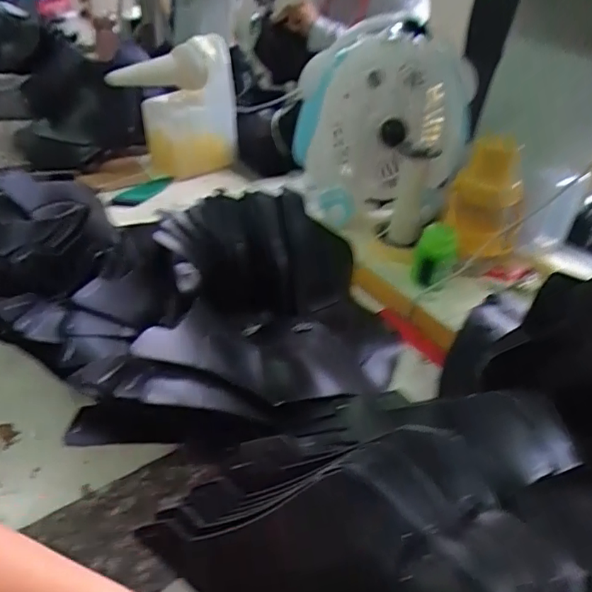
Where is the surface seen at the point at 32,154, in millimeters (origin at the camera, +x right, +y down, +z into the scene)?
(-495, -266, 1005)

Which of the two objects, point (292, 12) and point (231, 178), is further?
point (292, 12)

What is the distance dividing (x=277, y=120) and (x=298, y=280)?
1.351 feet

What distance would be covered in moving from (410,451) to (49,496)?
319 mm

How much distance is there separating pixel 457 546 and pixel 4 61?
2.006 meters

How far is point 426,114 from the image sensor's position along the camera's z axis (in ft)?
2.444

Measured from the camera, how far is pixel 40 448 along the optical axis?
48.8 centimetres

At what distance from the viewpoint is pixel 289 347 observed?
541 millimetres

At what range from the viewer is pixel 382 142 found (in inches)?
29.96

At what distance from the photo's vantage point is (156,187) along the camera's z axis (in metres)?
0.899

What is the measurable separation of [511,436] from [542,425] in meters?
0.031

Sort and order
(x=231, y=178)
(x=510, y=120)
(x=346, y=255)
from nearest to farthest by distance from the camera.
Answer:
(x=346, y=255), (x=510, y=120), (x=231, y=178)

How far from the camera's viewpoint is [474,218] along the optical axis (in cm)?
65.0

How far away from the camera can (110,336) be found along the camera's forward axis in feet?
1.620

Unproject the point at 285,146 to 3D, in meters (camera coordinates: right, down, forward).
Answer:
(-0.020, -0.271, 0.970)

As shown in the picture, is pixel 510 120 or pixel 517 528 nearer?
pixel 517 528

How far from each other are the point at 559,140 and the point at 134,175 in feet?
2.268

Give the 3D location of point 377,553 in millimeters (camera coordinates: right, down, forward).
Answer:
(49, 155, 320)

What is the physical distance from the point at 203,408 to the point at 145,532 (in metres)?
0.100

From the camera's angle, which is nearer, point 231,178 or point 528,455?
point 528,455

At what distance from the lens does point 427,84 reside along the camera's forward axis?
73.5 cm

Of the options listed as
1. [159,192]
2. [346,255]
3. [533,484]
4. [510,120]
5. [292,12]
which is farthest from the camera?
[292,12]

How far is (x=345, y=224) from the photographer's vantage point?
81.3 centimetres
